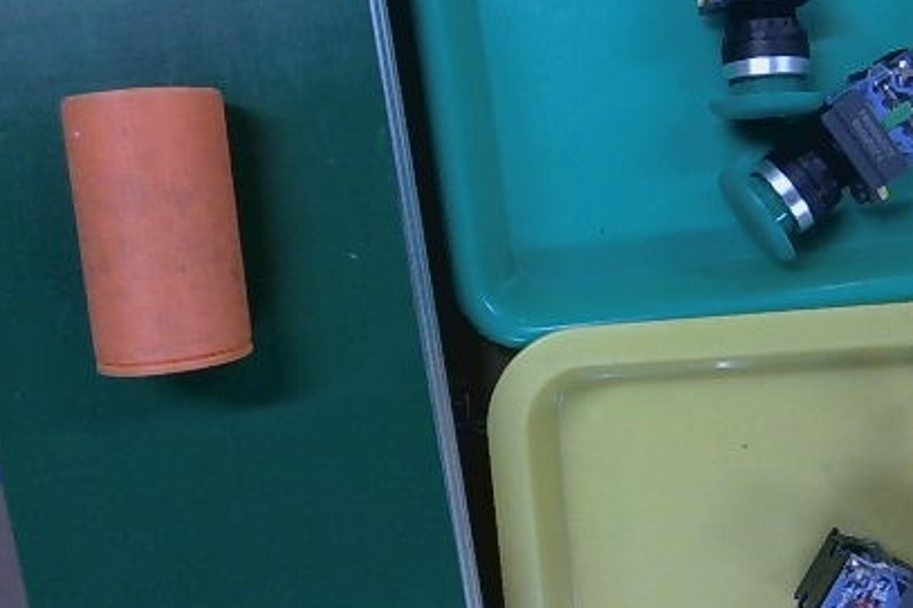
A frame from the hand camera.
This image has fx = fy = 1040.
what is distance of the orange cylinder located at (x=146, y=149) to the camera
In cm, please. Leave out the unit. 29.4
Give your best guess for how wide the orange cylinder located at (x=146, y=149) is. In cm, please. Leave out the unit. 4.5
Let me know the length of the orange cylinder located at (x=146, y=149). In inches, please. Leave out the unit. 3.2
